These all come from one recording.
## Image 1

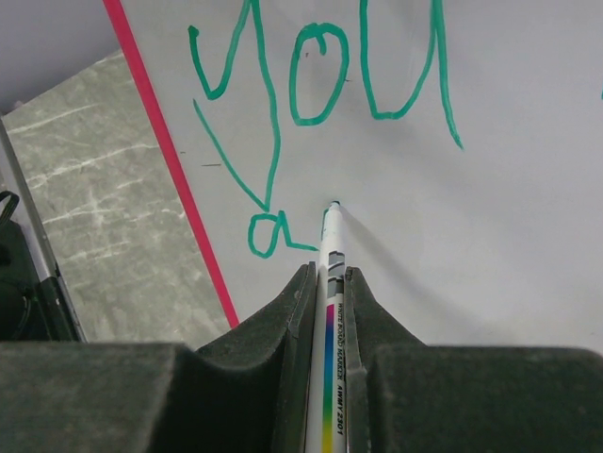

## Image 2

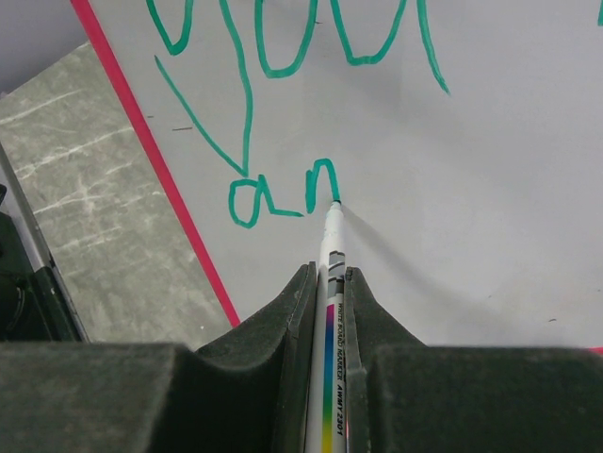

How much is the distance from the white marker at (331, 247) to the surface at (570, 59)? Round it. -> 11 cm.
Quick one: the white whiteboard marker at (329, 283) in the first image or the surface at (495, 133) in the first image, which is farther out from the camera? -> The surface at (495, 133) in the first image.
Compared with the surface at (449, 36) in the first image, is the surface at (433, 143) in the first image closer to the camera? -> No.
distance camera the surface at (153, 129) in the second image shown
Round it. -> 18 cm.
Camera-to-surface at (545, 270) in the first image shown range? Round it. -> 19 cm.
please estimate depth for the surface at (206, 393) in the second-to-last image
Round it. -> 4 cm.
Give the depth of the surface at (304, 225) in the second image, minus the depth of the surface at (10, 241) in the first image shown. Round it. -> -22 cm.
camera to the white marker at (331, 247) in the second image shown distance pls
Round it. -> 15 cm.
